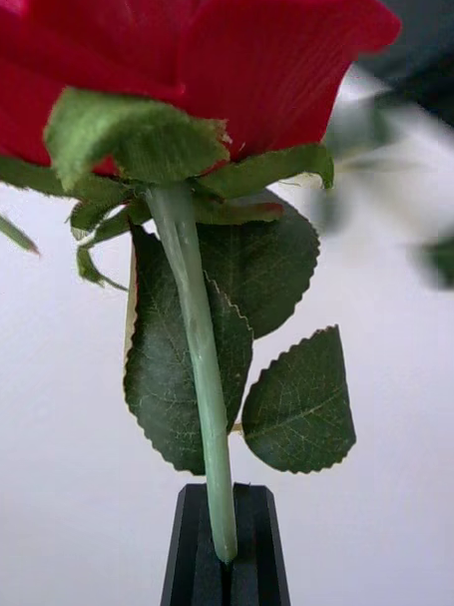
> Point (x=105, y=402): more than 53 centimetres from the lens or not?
no
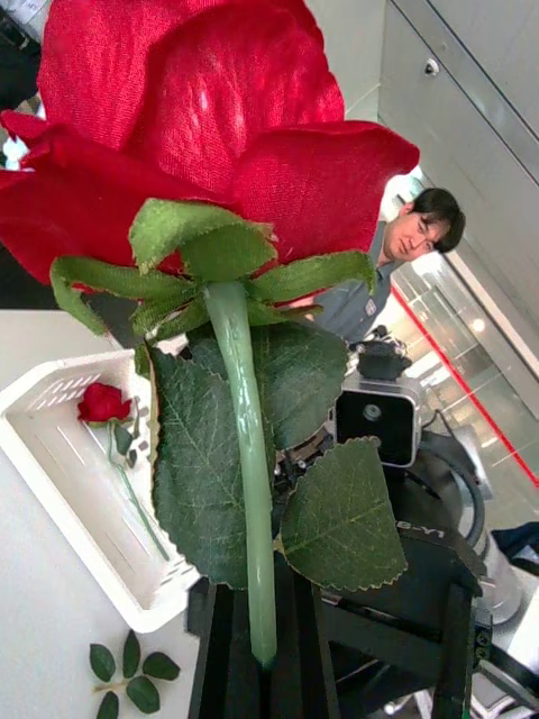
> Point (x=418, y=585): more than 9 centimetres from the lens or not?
yes
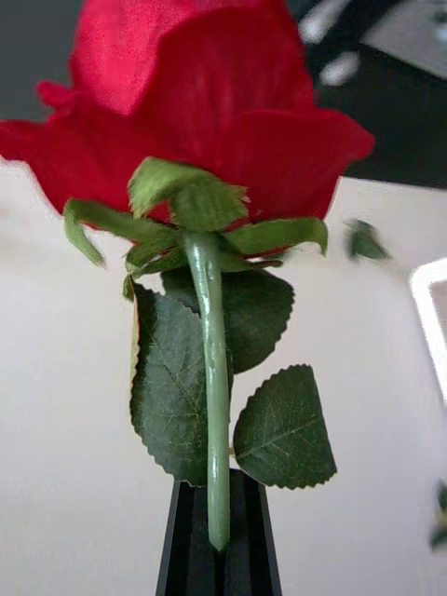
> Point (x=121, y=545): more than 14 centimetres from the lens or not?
yes
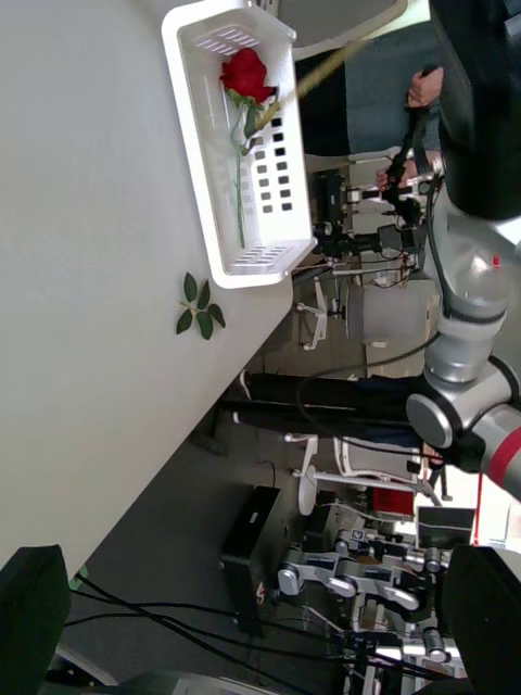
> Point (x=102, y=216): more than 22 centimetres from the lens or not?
yes
